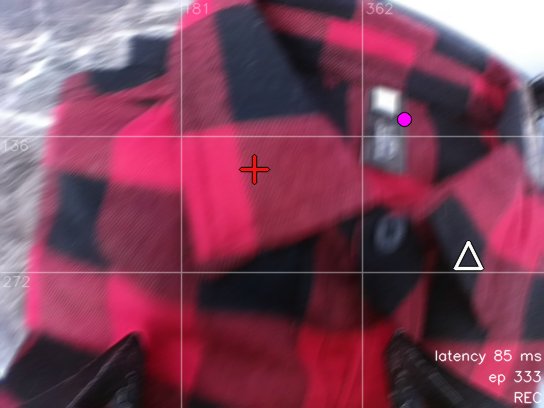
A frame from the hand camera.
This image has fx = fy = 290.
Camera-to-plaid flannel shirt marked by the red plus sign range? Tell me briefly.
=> It's 8.3 cm away.
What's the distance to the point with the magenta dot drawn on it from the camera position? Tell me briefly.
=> Around 10.1 cm.
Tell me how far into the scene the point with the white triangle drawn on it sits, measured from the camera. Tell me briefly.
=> The depth is 8.6 cm.
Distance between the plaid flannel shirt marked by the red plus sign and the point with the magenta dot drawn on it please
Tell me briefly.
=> Approximately 6.5 cm.
